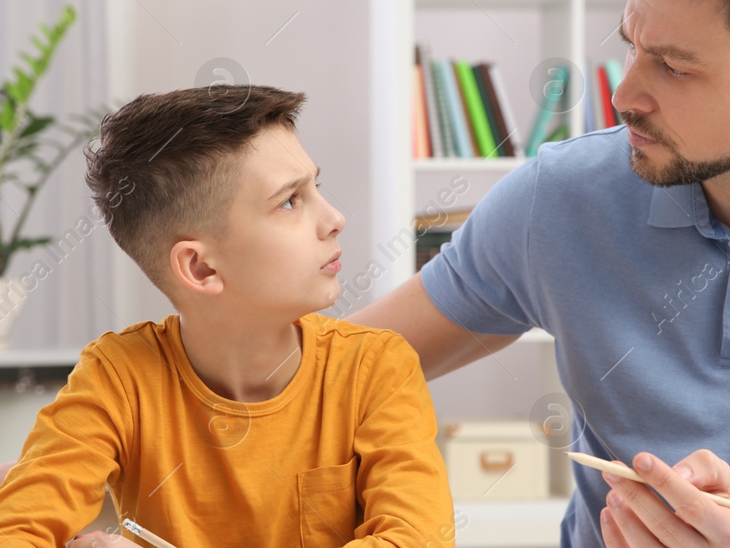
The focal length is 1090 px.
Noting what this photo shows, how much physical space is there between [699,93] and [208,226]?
1.91ft

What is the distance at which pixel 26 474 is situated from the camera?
3.35 ft

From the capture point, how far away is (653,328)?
1320 mm

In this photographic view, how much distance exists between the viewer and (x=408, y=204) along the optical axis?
271 cm

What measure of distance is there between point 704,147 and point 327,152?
79.3 inches

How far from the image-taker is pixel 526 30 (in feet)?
10.3

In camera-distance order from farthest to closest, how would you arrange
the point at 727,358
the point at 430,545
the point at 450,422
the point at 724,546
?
the point at 450,422, the point at 727,358, the point at 430,545, the point at 724,546

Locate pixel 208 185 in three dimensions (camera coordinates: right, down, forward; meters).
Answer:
(-0.17, -0.10, 1.18)

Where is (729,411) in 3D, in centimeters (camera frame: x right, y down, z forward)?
(43, 16, 126)

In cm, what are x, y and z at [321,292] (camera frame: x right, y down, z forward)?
(-4, 2, 114)

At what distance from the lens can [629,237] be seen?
1.35 metres

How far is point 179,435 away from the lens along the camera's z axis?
44.0 inches

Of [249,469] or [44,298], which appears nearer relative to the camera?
[249,469]

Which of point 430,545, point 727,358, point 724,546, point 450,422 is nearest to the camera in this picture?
point 724,546

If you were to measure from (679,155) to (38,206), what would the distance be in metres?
2.23

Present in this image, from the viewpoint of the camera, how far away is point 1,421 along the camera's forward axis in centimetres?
261

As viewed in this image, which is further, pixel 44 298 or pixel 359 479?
pixel 44 298

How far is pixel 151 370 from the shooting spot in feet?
3.70

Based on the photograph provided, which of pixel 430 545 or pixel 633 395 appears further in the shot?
pixel 633 395

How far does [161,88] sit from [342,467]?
2.28 m

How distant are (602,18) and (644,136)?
192cm

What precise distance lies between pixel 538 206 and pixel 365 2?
1923 millimetres

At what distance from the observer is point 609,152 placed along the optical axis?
1.42 m
